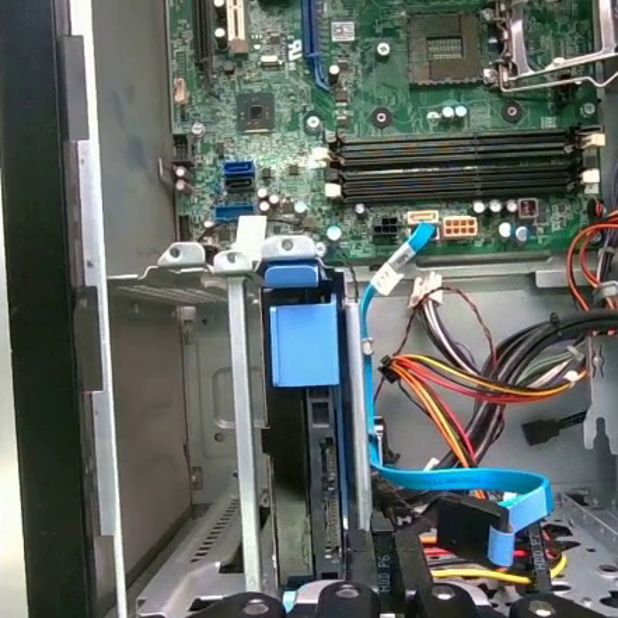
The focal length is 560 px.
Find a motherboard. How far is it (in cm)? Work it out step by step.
Position in the image: (351, 119)
Edge pixels: (173, 128), (597, 128)
Size in the image = 597 - 173 = 424 px
Real size: about 23.7 cm
Distance from the camera = focal length * real size / size in the image = 560 * 23.7 / 424 = 31.3 cm
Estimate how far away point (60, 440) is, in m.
0.162
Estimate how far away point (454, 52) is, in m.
0.313
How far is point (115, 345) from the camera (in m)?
0.230
